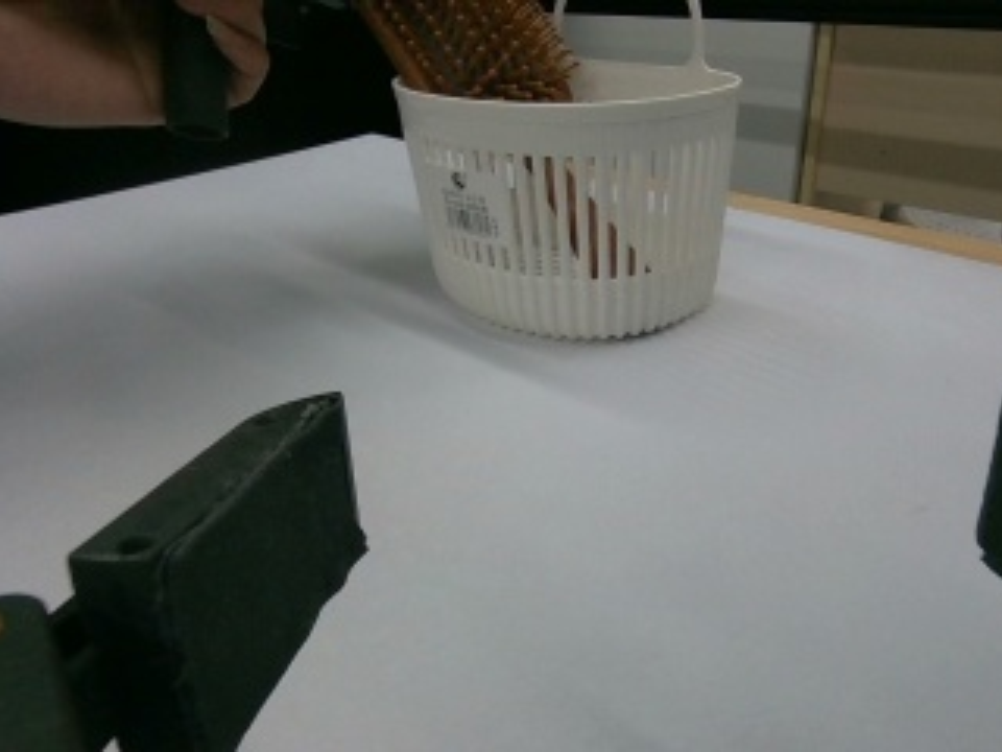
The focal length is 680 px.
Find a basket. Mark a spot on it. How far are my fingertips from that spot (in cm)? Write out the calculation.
Where the fingertips would meet: at (660, 415), depth ≈ 11.2 cm
Basket: at (571, 202), depth ≈ 26.8 cm
Forward = object depth - fingertip depth = 26.8 - 11.2 = 15.6 cm
Right of the fingertips ≈ -2.2 cm
Down from the fingertips ≈ -7.5 cm
Straight-line distance = √(forward² + right² + down²) = √(15.6² + (-2.2)² + (-7.5)²) = 17.4 cm
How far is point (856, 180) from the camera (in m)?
1.43
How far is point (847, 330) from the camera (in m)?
0.31
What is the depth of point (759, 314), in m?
0.33
